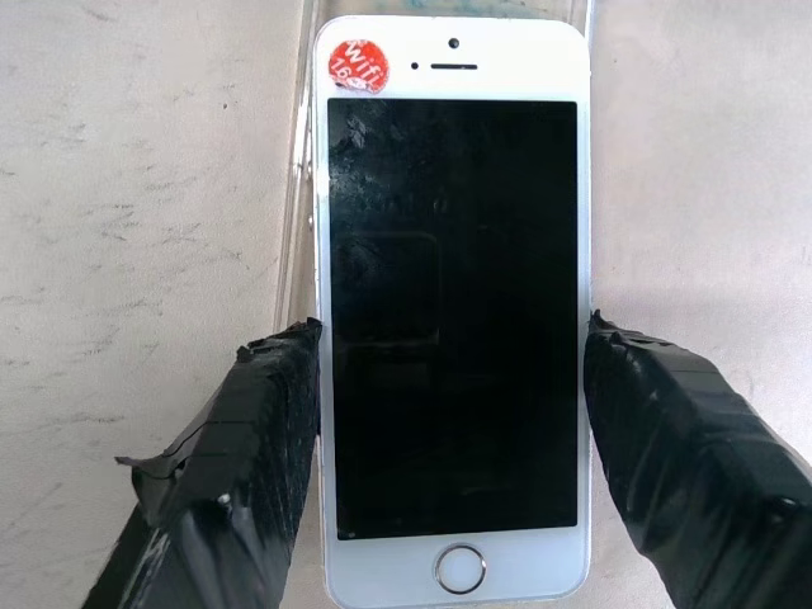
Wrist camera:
[INFO] range to the white smartphone located at <453, 311> (centimeters): 9.6
[INFO] width across the red sticker located at <357, 65> (centimeters): 1.1
[INFO] estimated depth of the red sticker located at <357, 65> (centimeters): 9.4
